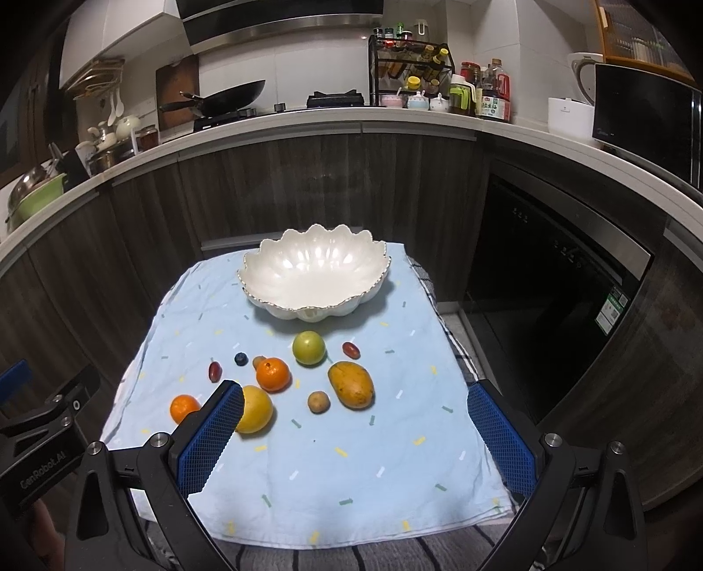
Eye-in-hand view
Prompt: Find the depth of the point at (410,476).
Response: 0.253 meters, roughly.

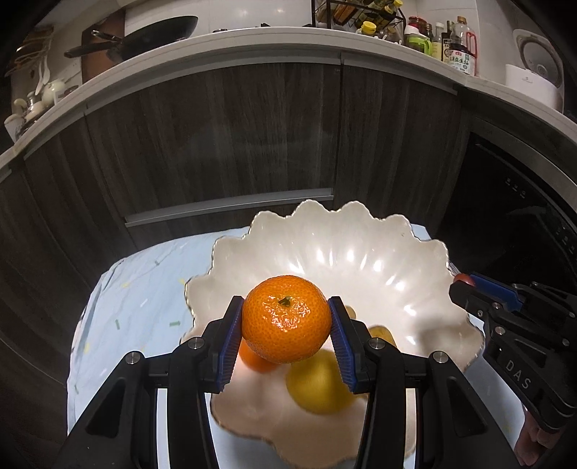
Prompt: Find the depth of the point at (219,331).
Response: 0.082 meters, roughly.

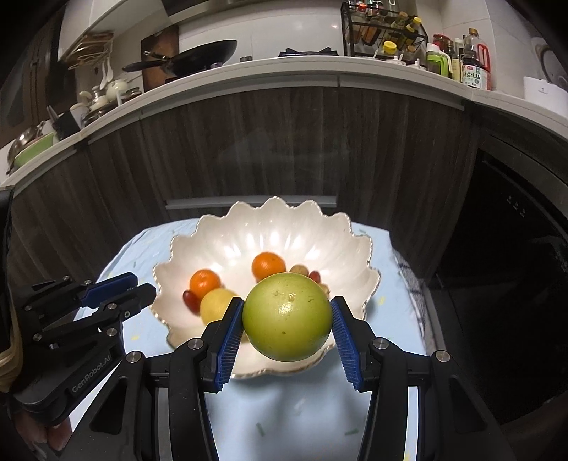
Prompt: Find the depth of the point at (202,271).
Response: 0.282 meters, roughly.

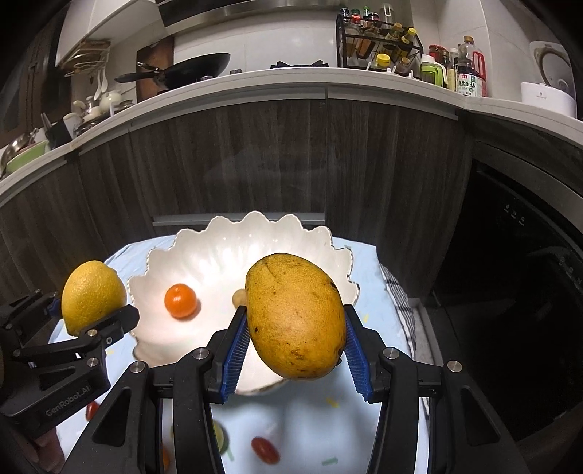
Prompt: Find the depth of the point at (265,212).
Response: 0.628 meters, roughly.

